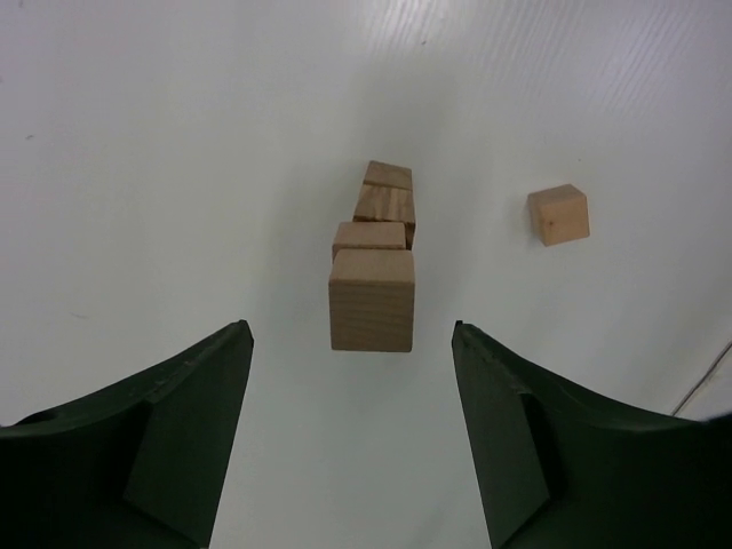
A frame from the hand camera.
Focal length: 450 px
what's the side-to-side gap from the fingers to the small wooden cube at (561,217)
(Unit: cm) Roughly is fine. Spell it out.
Thirteen centimetres right
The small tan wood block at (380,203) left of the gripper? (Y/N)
N
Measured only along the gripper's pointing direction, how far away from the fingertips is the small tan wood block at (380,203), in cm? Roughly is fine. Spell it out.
Nine centimetres
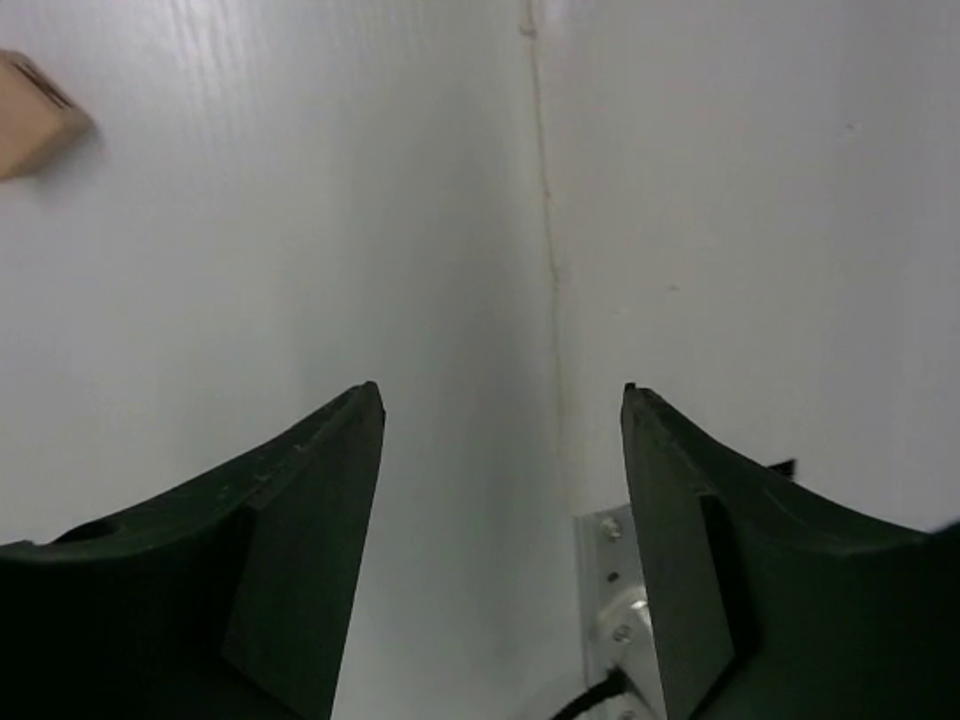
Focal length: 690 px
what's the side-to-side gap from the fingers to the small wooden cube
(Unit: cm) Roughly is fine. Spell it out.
Fifteen centimetres left
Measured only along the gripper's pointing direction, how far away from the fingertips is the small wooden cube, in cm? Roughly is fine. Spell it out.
Ten centimetres
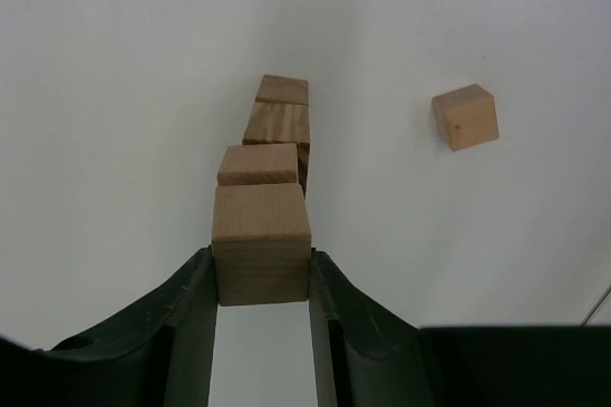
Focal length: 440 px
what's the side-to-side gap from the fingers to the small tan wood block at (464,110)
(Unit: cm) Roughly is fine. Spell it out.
Twelve centimetres right
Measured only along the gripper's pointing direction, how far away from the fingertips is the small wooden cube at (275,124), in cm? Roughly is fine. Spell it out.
Eight centimetres
